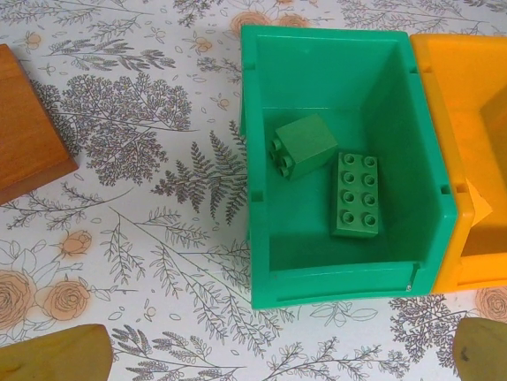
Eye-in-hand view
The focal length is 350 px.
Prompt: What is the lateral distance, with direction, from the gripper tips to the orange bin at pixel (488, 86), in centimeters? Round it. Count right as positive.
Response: 18

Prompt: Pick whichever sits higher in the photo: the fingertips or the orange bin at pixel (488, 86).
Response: The orange bin at pixel (488, 86).

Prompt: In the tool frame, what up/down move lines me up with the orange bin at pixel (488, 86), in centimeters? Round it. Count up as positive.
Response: 4

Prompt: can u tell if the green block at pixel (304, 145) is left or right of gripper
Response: right

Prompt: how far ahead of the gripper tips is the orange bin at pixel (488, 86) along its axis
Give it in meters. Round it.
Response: 0.24

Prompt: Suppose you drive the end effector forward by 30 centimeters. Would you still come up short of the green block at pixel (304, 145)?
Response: No.

